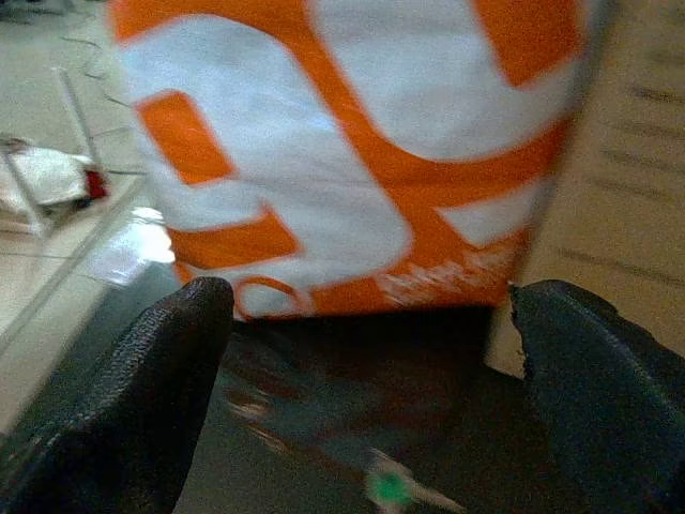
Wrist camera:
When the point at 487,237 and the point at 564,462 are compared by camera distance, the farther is the point at 487,237.
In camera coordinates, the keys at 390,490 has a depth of 25.4 centimeters.
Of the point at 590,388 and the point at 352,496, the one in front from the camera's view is the point at 590,388.
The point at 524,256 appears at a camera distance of 28.0 centimeters.
